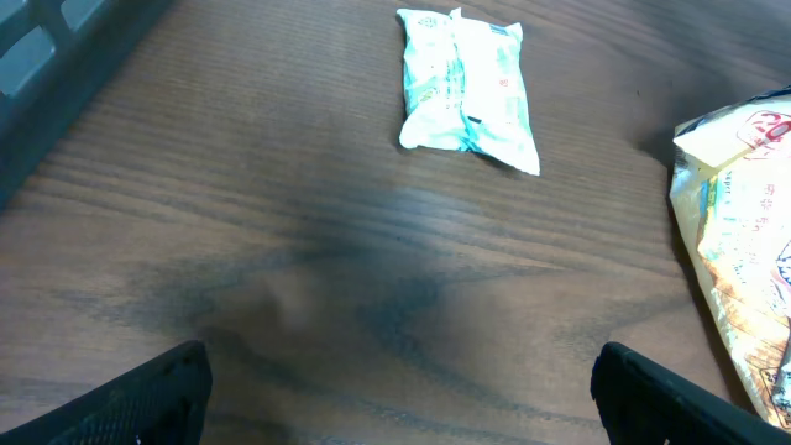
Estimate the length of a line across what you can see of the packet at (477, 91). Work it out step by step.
Actual size ≈ 7.6 cm
Edges: (405, 92), (525, 91)
Apparent size = √((525 − 405)² + (92 − 91)²) = 120 px
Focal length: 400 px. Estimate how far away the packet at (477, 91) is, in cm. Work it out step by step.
Depth = focal length × actual size / apparent size = 400 × 7.6 / 120 = 25.3 cm
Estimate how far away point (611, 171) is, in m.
0.260
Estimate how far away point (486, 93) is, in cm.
24.0
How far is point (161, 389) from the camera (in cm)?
7.8
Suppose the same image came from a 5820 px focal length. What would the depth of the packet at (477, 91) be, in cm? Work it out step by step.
Depth = focal length × actual size / apparent size = 5820 × 7.6 / 120 = 368.6 cm
